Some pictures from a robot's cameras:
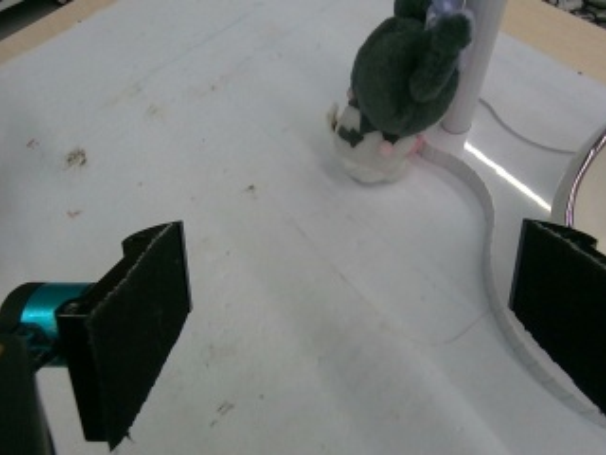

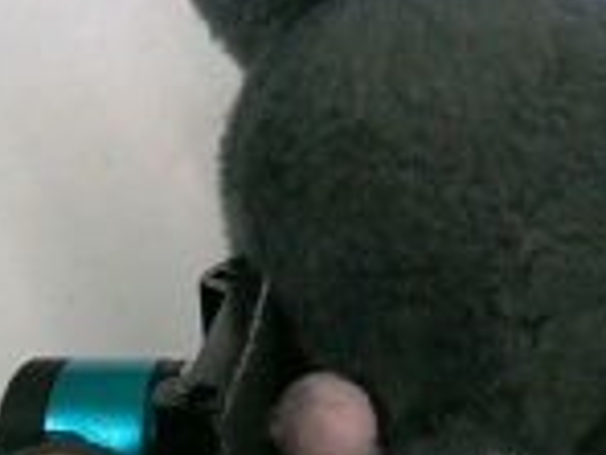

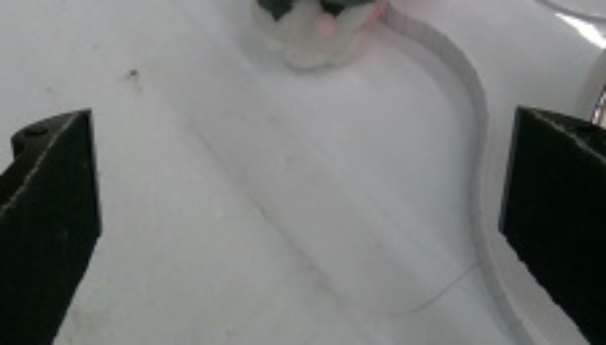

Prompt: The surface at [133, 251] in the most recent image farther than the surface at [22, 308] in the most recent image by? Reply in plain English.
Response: 17.0 cm, approximately.

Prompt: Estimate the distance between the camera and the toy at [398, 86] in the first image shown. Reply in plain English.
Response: Its depth is about 20.5 cm.

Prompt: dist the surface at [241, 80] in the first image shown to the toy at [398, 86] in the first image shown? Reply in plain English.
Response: 18.3 cm

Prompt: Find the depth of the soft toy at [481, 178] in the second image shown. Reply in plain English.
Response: Roughly 8.1 cm.

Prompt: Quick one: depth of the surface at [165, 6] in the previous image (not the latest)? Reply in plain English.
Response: The surface at [165, 6] in the previous image (not the latest) sits about 19.0 cm away.

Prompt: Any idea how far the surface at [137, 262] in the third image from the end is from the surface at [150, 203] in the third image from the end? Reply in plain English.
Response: approx 23.7 cm

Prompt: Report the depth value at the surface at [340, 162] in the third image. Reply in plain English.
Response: I'd estimate 25.2 cm.

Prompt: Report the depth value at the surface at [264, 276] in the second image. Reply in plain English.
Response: The camera is 9.3 cm from the surface at [264, 276] in the second image.

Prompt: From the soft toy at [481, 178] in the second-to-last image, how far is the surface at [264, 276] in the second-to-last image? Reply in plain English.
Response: It's about 2.5 cm.

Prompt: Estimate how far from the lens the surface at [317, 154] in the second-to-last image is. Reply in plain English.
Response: Around 8.7 cm.

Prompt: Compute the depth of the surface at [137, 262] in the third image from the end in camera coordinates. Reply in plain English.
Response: The camera is 7.8 cm from the surface at [137, 262] in the third image from the end.

